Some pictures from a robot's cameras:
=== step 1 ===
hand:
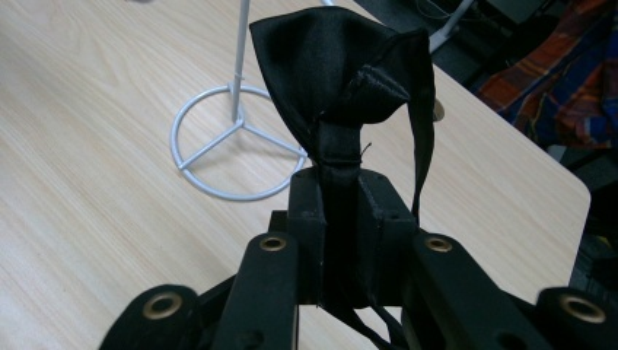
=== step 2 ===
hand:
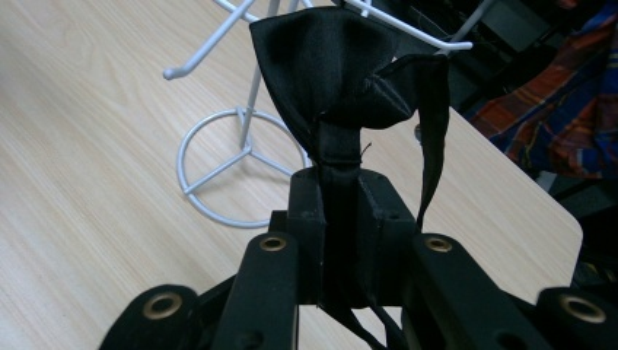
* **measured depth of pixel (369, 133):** 406 millimeters.
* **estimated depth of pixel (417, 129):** 430 millimeters.
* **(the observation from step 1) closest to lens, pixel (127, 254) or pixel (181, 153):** Pixel (127, 254).
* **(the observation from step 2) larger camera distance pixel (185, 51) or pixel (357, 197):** Pixel (185, 51).
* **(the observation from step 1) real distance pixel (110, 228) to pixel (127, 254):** 27 millimeters.
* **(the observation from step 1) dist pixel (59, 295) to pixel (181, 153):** 146 millimeters.
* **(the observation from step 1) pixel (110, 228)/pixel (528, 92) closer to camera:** Pixel (110, 228).
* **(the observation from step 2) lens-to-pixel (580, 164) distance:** 831 millimeters.
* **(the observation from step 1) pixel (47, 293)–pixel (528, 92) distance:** 1126 millimeters.
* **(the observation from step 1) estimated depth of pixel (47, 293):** 231 millimeters.
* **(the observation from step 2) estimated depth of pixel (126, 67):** 342 millimeters.
